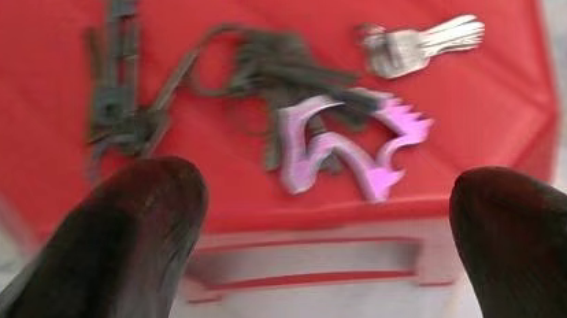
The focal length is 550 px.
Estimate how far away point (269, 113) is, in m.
0.22
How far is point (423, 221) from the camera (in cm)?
22.6
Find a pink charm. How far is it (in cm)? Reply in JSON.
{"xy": [301, 156], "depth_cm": 21.7}
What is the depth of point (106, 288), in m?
0.06
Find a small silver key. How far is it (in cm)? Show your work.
Position in the image: (399, 54)
Edge pixels: (368, 54), (481, 40)
Size in pixels = sqrt((481 - 368)^2 + (54 - 40)^2) = 114 px
Physical size: about 5.0 cm
Depth = focal length * physical size / size in pixels = 550 * 5.0 / 114 = 24.1 cm
